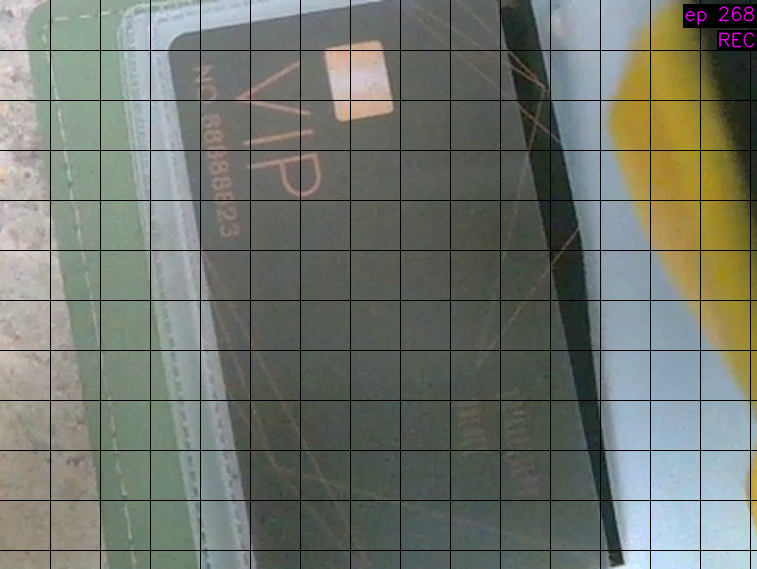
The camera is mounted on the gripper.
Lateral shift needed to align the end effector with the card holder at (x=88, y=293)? 4.3 cm to the left
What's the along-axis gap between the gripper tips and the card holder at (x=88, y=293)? 2.7 cm
